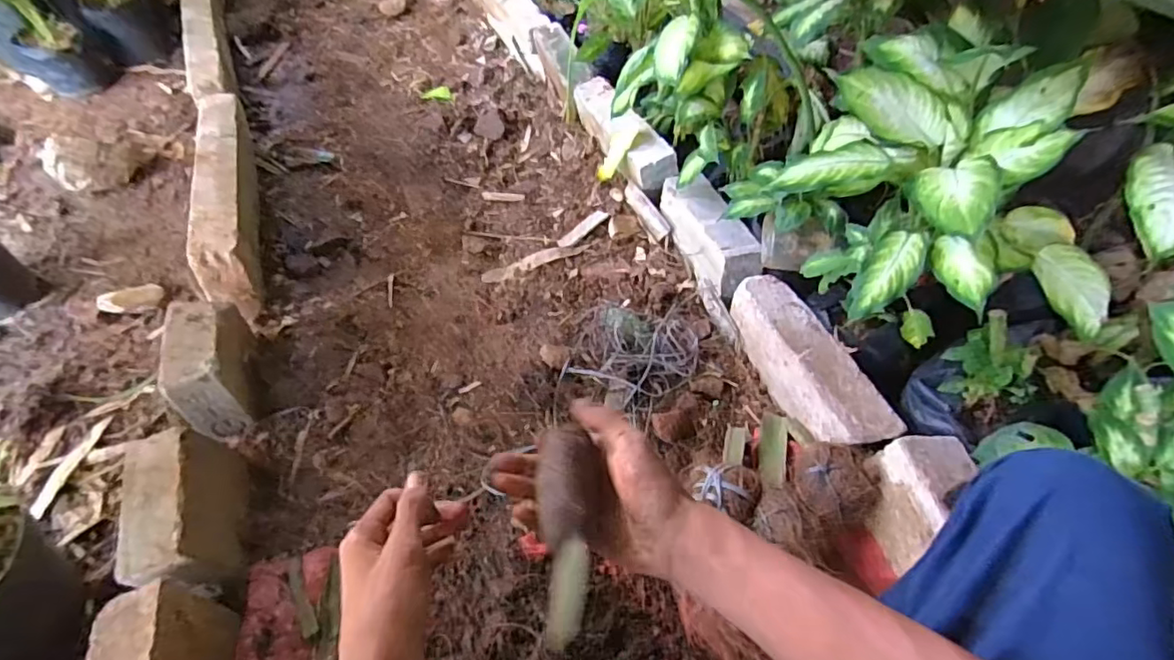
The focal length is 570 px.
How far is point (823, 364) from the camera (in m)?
0.818
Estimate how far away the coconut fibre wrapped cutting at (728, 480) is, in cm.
79.3
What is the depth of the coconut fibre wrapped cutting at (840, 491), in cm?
72.8
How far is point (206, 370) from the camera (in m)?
0.832
